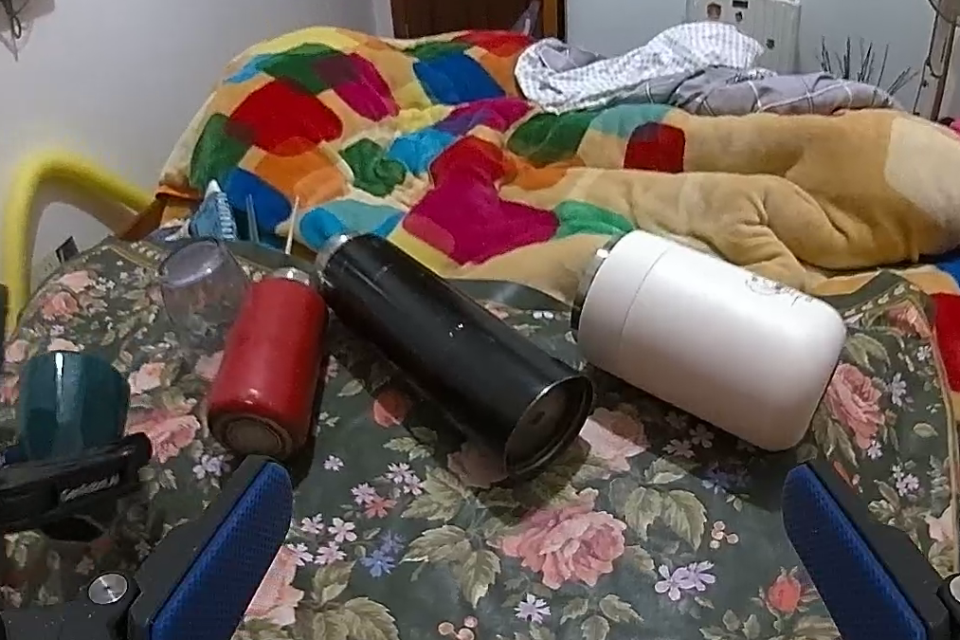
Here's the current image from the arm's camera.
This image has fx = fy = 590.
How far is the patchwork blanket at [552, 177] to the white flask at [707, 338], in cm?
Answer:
49.5 centimeters
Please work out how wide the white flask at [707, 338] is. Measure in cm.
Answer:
8.1 centimeters
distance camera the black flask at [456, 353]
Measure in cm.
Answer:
29.6 centimeters
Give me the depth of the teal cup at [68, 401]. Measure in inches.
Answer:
9.0 inches
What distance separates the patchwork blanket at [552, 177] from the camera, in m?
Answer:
0.739 meters
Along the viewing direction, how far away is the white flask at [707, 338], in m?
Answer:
0.280 meters
